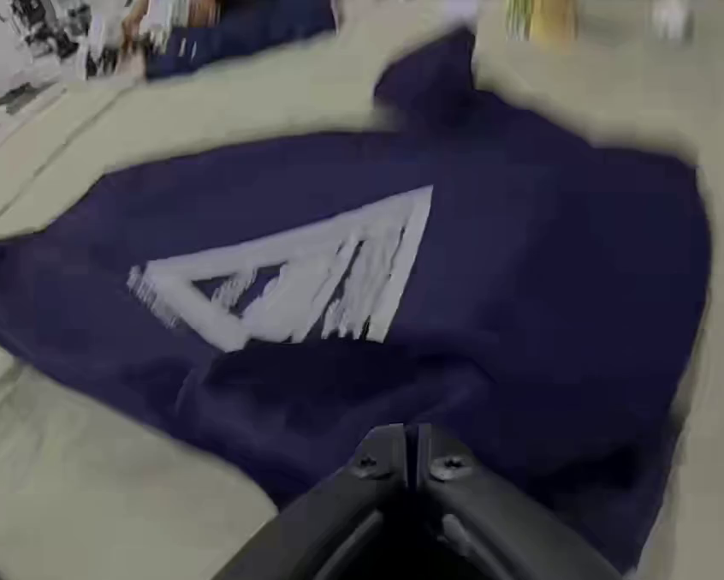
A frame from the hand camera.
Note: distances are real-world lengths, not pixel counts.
### Kindly provide the distance between pixel (227,475) and pixel (90,77).
The estimated distance from pixel (90,77) to pixel (227,475) is 1324 millimetres.

### Kindly provide the distance between pixel (23,4) and pixel (704,304).
The estimated distance from pixel (704,304) to pixel (23,4) is 4501 millimetres.

### Kindly provide the distance between pixel (420,128) and pixel (698,555).
The estimated distance from pixel (698,555) to pixel (420,128) is 445 millimetres.

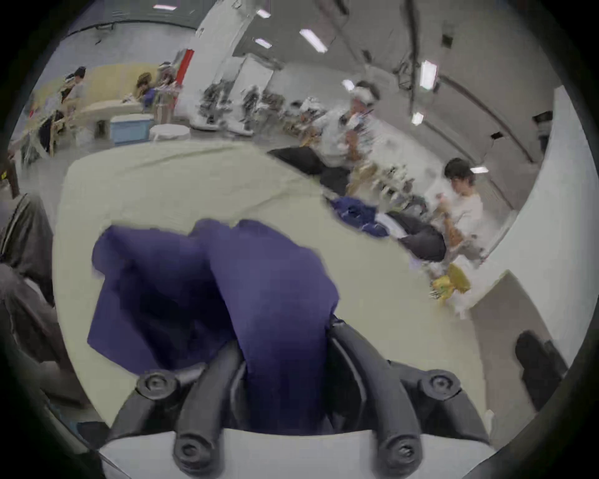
### Kindly provide the distance between pixel (292,177) and pixel (292,178).
The estimated distance from pixel (292,178) to pixel (292,177) is 23 millimetres.

### Kindly provide the distance between pixel (342,307) and pixel (254,157).
The estimated distance from pixel (254,157) to pixel (342,307) is 891 millimetres.

### Kindly provide the distance between pixel (195,133) and pixel (164,138).
The estimated distance from pixel (164,138) to pixel (195,133) is 2357 millimetres.

